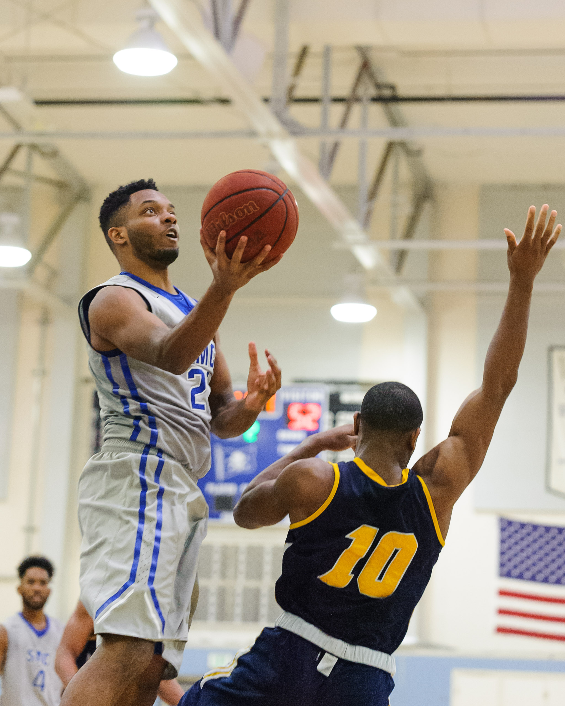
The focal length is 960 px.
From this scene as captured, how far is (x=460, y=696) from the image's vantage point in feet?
36.3

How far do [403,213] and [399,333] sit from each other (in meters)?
1.64

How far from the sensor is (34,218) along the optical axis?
1409 cm

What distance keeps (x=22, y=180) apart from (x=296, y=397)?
5253 mm

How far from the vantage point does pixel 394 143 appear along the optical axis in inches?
477

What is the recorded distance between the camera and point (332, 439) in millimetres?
3404

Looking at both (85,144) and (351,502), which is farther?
(85,144)

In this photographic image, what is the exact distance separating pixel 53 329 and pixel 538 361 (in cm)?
675

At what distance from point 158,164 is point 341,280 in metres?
3.06

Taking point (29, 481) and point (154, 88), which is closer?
point (154, 88)

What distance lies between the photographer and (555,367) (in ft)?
41.2

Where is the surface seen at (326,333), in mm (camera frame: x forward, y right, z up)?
(13352, 615, 266)

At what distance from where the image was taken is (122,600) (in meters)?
2.86

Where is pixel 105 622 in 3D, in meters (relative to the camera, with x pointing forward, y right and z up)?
(2.85, -0.52, -0.80)

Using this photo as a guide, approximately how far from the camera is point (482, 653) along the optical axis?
12.0 metres

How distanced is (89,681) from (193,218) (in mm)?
11315

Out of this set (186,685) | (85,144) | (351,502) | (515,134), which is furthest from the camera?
(85,144)

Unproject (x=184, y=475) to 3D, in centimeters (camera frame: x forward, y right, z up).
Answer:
(320, -33, -41)

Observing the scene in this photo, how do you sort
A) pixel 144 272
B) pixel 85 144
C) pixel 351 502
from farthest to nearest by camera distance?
pixel 85 144 → pixel 144 272 → pixel 351 502

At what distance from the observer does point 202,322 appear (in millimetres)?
2758

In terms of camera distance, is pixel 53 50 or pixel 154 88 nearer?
pixel 53 50

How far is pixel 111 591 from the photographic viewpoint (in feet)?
9.51

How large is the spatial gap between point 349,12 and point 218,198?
5514 mm
